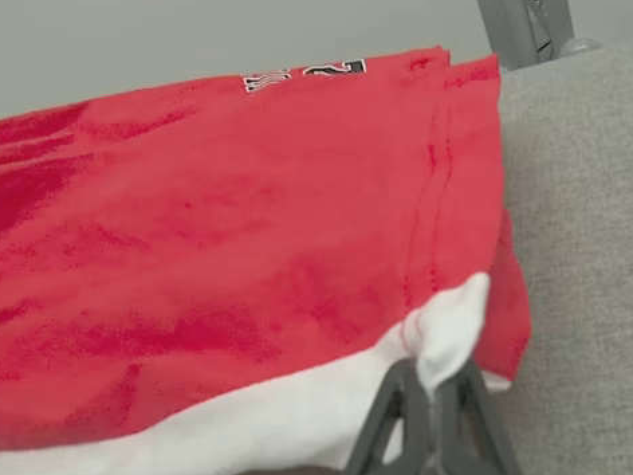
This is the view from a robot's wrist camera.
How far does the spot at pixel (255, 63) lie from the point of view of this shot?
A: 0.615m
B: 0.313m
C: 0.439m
A

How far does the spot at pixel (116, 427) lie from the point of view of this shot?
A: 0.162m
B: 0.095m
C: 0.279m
A

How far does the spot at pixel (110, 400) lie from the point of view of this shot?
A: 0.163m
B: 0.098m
A

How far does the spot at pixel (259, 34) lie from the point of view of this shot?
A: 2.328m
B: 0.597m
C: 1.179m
B

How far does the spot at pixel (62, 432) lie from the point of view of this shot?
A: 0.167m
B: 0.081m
A

